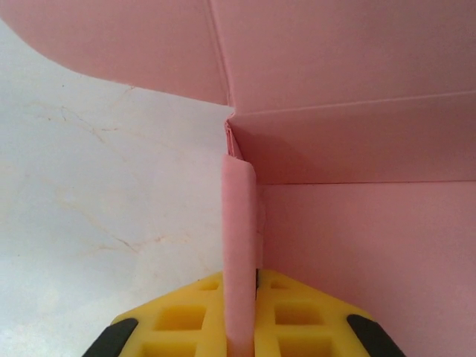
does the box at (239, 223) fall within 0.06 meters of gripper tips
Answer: Yes
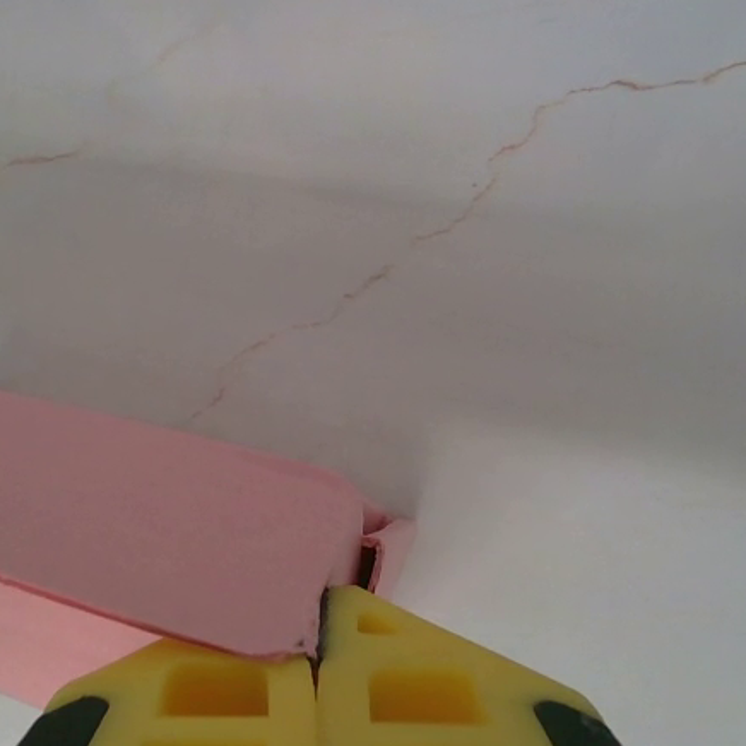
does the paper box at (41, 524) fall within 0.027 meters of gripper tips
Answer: No
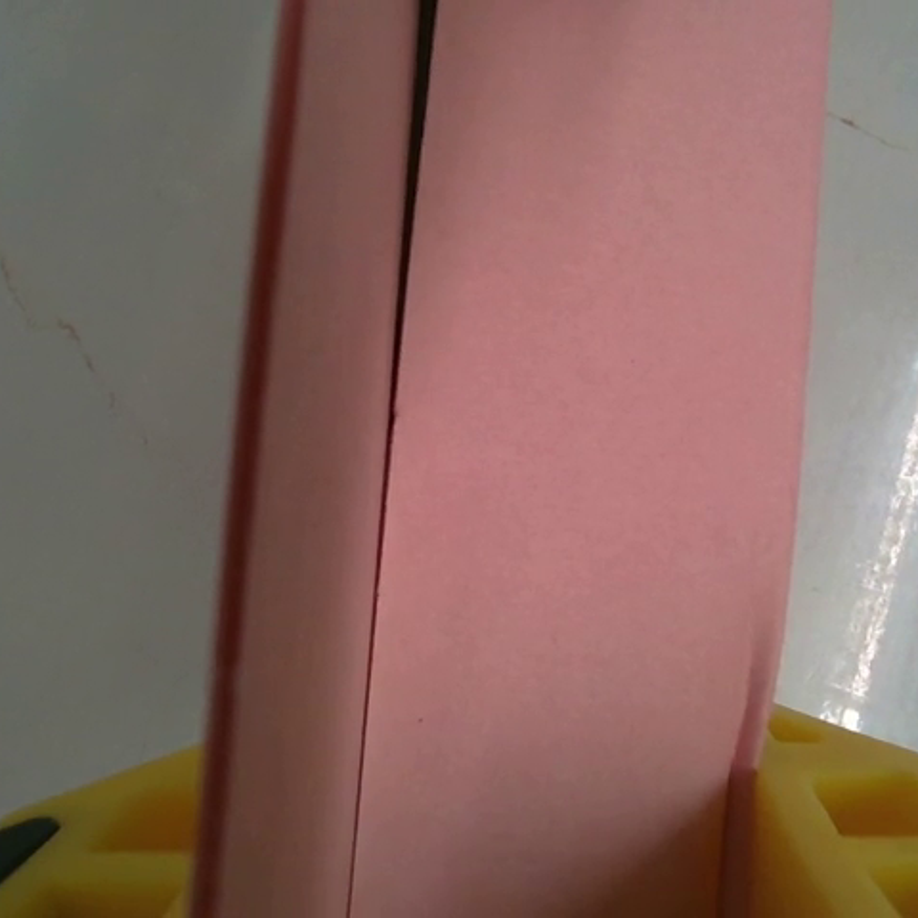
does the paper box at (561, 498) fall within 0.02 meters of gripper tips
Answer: No
